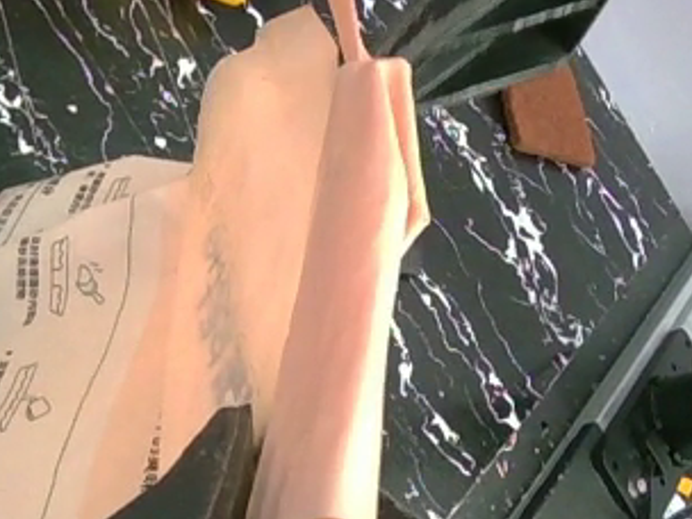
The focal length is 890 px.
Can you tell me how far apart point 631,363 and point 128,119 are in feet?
1.407

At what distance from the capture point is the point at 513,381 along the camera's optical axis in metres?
0.584

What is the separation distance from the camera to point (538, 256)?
659 mm

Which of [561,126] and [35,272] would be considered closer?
[35,272]

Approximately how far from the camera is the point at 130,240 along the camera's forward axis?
25.8cm

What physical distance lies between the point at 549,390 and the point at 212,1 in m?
0.332

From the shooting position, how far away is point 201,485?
0.343ft

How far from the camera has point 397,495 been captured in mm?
476

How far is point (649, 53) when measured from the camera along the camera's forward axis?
879mm

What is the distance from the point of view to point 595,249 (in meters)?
0.720

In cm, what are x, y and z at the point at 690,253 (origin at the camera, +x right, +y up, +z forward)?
(32.5, 0.4, 86.3)

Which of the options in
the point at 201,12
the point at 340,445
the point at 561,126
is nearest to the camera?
the point at 340,445

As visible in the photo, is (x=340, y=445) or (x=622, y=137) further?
(x=622, y=137)

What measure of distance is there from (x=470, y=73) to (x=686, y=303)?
0.624 meters

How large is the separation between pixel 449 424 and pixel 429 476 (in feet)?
0.129

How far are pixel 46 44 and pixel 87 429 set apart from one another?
0.901 feet

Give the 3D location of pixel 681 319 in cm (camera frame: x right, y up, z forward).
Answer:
(28.4, -5.2, 77.1)

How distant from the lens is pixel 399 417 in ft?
1.636

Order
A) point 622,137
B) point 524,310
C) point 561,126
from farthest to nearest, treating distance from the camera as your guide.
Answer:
point 622,137 → point 561,126 → point 524,310

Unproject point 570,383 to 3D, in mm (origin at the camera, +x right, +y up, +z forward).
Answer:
(156, -88, 628)

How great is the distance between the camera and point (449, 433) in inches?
20.53

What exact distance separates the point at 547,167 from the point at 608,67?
0.643ft
